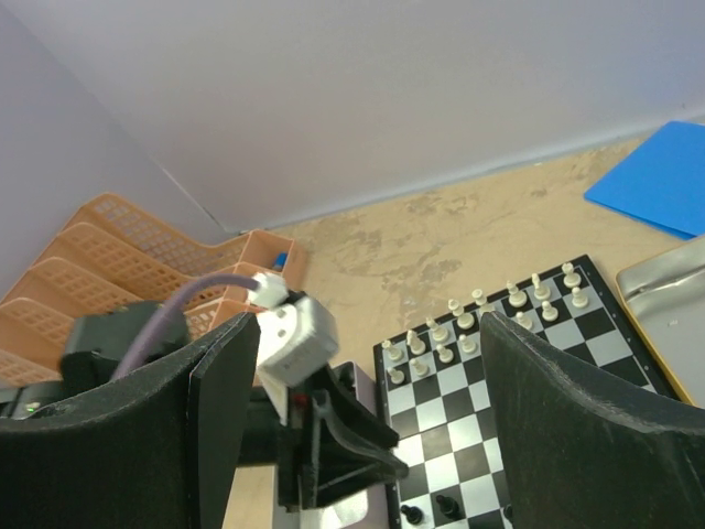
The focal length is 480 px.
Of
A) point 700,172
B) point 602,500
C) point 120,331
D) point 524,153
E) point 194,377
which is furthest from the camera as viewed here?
point 524,153

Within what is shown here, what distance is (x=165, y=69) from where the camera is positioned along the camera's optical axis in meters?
0.839

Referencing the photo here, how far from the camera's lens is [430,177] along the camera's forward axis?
0.831 meters

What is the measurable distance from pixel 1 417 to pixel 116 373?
0.305ft

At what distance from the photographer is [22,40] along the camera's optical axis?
849 millimetres

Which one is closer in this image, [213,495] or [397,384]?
[213,495]

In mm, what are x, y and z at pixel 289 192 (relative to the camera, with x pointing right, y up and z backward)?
(-126, 145, -972)

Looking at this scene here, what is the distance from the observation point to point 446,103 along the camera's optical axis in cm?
71.9

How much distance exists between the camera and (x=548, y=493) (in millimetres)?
91

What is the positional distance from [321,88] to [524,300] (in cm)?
46.8

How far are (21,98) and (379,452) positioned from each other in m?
0.863

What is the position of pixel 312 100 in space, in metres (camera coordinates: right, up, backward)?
(-0.065, 0.267, -0.790)

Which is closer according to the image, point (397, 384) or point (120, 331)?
point (120, 331)

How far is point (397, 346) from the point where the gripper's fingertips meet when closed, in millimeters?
455

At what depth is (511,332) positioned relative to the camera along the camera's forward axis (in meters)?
0.118

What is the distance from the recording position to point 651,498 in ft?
0.190

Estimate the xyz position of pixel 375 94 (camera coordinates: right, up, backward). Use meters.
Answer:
(0.036, 0.264, -0.745)

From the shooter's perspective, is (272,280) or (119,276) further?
(119,276)

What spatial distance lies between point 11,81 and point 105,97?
147 millimetres

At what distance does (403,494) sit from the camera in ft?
1.510

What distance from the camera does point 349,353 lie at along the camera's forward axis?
0.655 meters

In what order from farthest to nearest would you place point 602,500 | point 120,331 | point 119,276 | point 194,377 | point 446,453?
point 119,276 → point 446,453 → point 120,331 → point 194,377 → point 602,500

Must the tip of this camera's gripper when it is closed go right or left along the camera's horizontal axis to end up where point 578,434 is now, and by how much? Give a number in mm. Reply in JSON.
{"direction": "right", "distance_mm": 32}

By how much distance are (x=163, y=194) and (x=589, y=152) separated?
82.2 cm

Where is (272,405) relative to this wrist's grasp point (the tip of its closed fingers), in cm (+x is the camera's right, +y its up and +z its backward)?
(-5.9, -7.8, -17.7)

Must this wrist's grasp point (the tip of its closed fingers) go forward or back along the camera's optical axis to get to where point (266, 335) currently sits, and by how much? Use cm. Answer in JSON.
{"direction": "forward", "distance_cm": 14.3}

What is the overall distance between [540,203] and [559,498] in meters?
0.613
